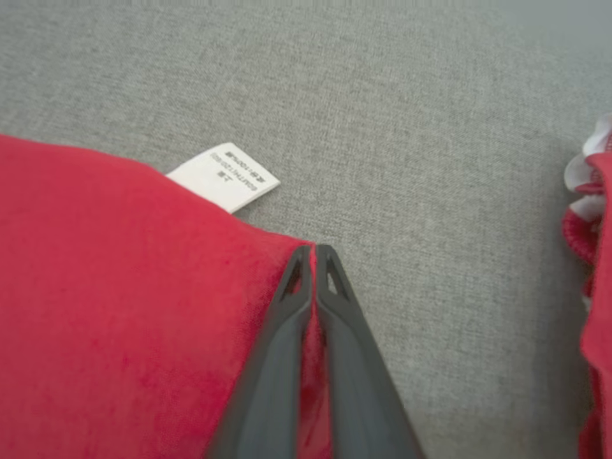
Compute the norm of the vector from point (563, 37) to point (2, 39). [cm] 29.5 cm
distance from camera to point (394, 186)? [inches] 4.9 in
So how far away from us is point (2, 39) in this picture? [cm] 11.6 cm
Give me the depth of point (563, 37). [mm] 189 mm
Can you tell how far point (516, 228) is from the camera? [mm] 128 mm
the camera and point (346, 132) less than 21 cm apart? yep
